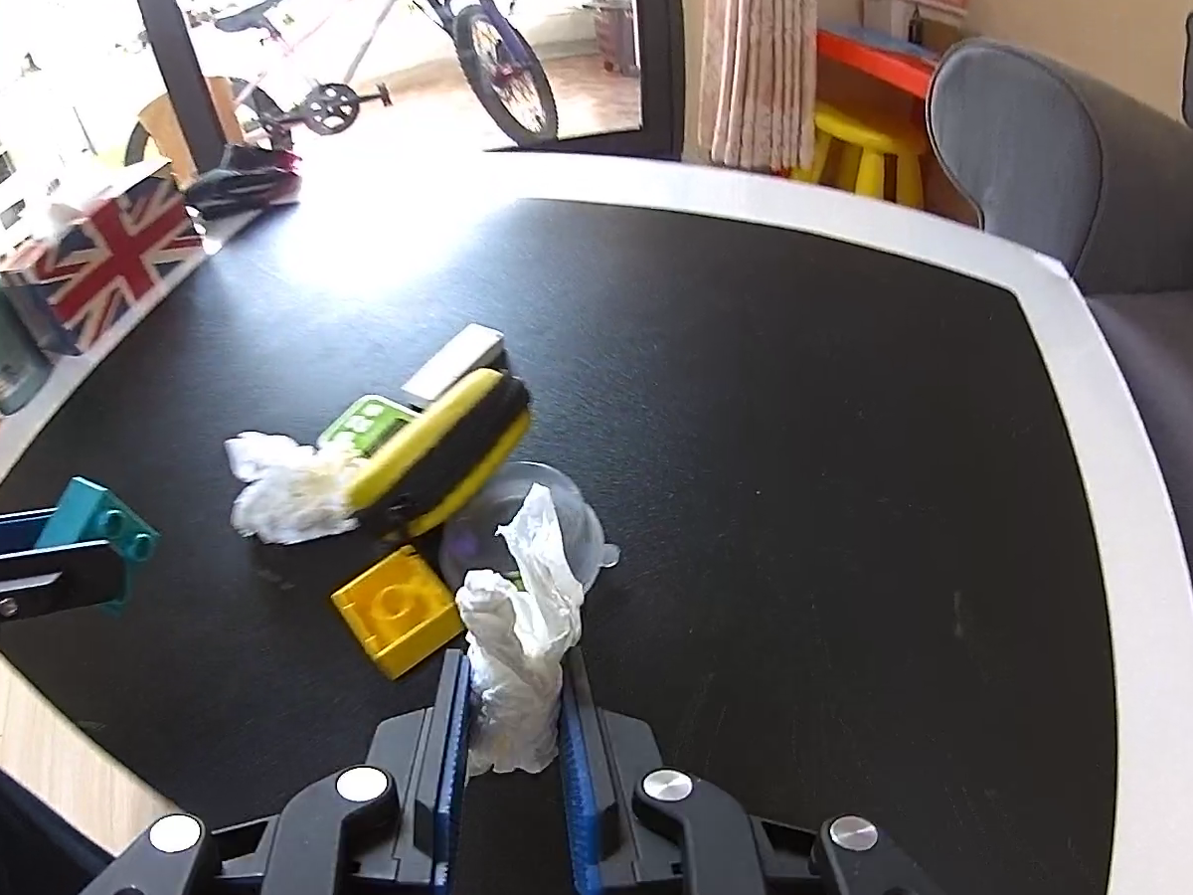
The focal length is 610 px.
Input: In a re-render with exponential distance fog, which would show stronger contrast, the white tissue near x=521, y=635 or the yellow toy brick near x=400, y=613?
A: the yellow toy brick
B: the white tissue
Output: B: the white tissue
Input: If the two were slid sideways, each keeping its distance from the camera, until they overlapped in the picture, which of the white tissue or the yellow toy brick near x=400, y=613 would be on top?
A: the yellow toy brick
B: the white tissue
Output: B: the white tissue
